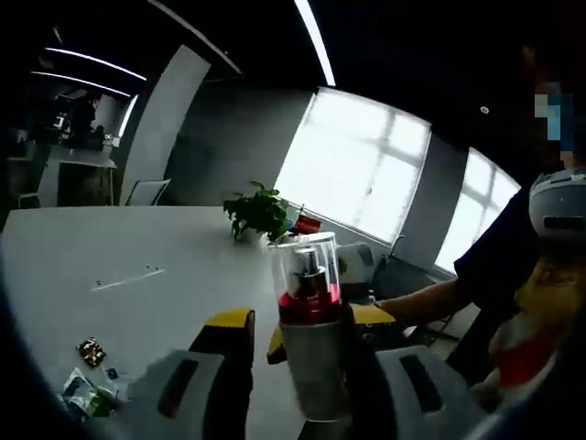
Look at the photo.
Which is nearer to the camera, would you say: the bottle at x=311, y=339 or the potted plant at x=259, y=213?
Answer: Going with the bottle.
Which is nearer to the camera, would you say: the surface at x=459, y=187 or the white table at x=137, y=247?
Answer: Going with the white table at x=137, y=247.
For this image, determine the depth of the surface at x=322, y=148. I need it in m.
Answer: The surface at x=322, y=148 sits about 2.491 m away.
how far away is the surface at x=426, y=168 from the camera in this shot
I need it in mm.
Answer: It's roughly 2046 mm from the lens.
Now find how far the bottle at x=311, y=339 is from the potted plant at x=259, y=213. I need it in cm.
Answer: 93.9 cm or so.
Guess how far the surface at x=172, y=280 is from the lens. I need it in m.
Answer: That's 0.504 m.
